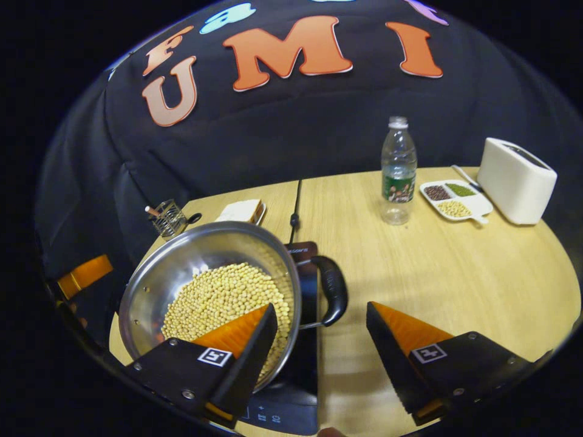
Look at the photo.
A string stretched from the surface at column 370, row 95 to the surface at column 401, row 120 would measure 32 centimeters.
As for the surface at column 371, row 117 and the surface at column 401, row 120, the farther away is the surface at column 371, row 117.
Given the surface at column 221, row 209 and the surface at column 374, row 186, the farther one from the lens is the surface at column 221, row 209.
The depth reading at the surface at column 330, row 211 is 42 centimeters.
